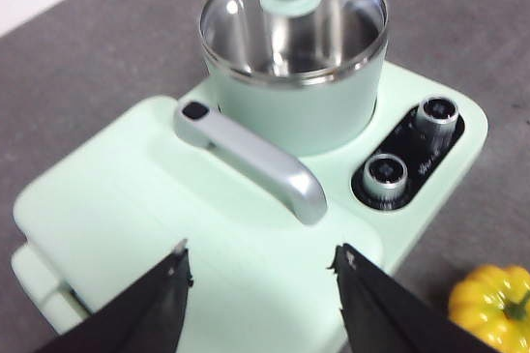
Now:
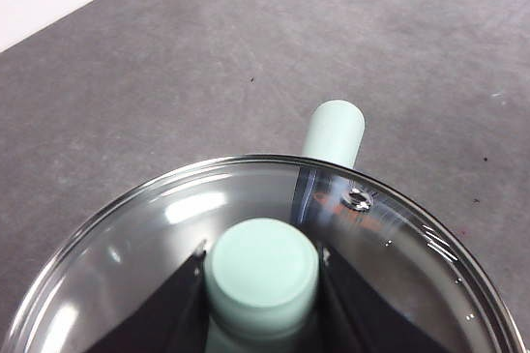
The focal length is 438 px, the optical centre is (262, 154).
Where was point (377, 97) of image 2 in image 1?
out of view
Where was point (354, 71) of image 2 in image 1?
out of view
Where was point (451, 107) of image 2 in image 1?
out of view
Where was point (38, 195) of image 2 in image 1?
[184, 24]
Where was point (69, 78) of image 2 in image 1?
out of view
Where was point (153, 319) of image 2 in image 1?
on the gripper
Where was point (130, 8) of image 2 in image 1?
out of view
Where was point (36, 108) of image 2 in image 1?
out of view
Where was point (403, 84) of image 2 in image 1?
out of view
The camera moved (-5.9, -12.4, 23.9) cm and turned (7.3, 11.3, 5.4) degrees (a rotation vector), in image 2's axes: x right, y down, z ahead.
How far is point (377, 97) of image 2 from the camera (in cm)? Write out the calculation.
Same point in image 1: out of view, so can't triangulate
Depth by eye ≈ 45.9 cm
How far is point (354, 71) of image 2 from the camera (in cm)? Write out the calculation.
Same point in image 1: out of view, so can't triangulate
Depth by eye ≈ 49.2 cm
